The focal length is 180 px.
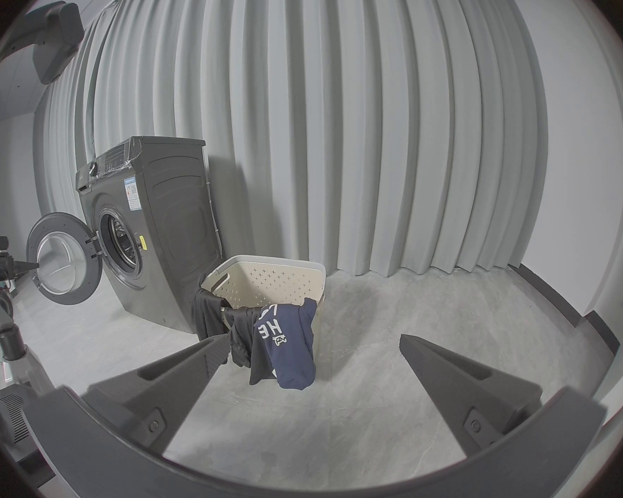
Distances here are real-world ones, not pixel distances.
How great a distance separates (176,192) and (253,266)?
42.5cm

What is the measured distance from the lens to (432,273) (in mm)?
1118

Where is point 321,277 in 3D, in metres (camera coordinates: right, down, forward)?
(0.034, 0.095, 0.613)

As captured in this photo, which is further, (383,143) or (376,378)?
(383,143)

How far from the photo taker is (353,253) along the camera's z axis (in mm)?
1069

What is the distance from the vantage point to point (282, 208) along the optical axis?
1.010m

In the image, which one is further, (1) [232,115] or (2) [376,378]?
(1) [232,115]

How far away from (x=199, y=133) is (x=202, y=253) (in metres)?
0.713

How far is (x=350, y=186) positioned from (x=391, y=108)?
0.464 meters

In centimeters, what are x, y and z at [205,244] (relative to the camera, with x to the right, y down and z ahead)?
(-50.3, -1.9, 80.4)

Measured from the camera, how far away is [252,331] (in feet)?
1.458

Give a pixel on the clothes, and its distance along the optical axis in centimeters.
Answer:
[283,340], 40.7 centimeters

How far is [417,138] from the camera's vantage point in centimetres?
80.9

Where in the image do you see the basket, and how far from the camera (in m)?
(271, 281), 0.704 m

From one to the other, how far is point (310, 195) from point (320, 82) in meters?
0.581

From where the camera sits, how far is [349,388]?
1.737ft

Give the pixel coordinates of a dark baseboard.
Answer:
(557,298)

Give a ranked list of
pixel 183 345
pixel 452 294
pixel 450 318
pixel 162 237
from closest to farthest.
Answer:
1. pixel 162 237
2. pixel 183 345
3. pixel 450 318
4. pixel 452 294

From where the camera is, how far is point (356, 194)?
0.928 meters

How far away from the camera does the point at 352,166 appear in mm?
883
